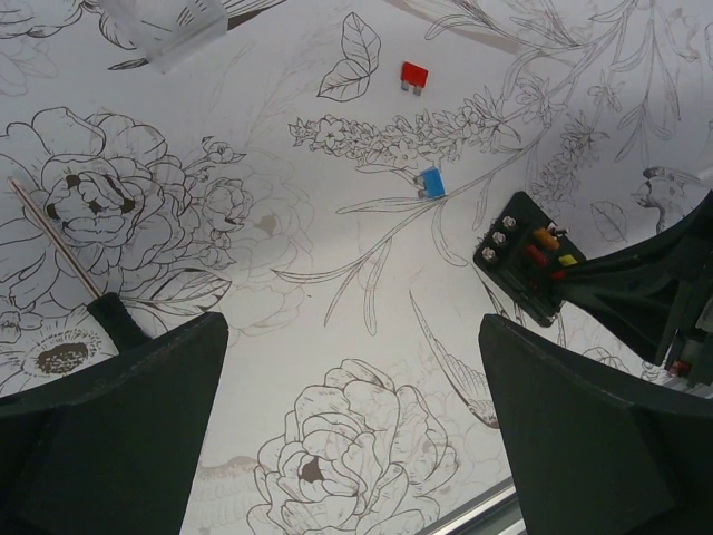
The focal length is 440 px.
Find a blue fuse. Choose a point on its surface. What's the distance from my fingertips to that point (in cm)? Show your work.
Where the fingertips would meet: at (338, 321), depth: about 15.0 cm
Blue fuse: at (429, 178), depth: about 30.5 cm
Ahead = object depth - fingertip depth = 30.5 - 15.0 = 15.5 cm
Right of the fingertips: about 5.7 cm
Down from the fingertips: about -8.1 cm
Total distance = sqrt(ahead^2 + right^2 + down^2) = sqrt(15.5^2 + 5.7^2 + (-8.1)^2) = 18.4 cm
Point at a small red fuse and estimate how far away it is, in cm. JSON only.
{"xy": [414, 75], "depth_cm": 30.3}
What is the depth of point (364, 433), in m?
0.282
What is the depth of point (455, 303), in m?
0.310
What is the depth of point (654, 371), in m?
0.380
